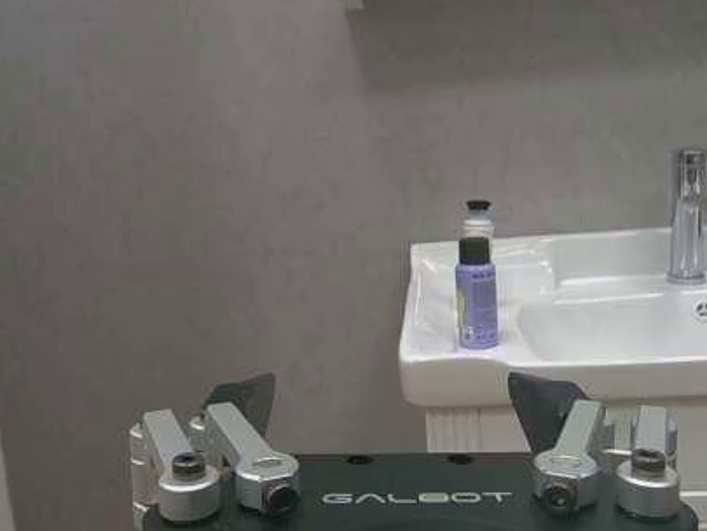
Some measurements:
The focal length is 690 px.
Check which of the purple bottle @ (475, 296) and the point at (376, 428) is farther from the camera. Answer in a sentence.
I'd go with the point at (376, 428).
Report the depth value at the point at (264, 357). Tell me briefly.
1092 mm.
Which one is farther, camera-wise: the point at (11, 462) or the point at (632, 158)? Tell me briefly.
The point at (11, 462).
